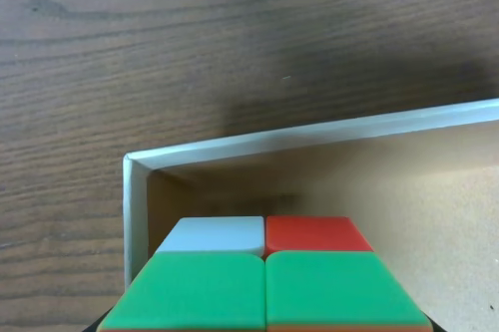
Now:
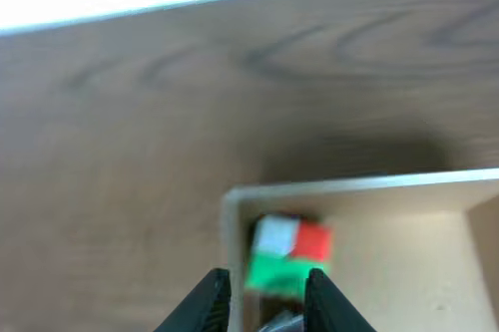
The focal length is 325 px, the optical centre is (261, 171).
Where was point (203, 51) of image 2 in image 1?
out of view
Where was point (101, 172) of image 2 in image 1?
out of view
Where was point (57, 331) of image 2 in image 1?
out of view
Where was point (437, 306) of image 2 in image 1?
[487, 304]
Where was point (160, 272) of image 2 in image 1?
[74, 285]
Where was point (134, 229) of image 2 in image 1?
[34, 226]
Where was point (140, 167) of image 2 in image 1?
[37, 136]
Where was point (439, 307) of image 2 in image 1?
[491, 305]
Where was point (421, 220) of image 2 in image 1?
[455, 174]
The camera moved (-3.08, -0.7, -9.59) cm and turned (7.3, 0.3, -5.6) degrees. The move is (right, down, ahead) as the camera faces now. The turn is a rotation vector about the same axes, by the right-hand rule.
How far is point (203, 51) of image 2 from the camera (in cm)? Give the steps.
Same point in image 1: out of view, so can't triangulate
Estimated depth ≈ 35.1 cm
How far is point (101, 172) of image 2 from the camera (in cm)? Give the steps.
Same point in image 1: out of view, so can't triangulate
Estimated depth ≈ 30.8 cm
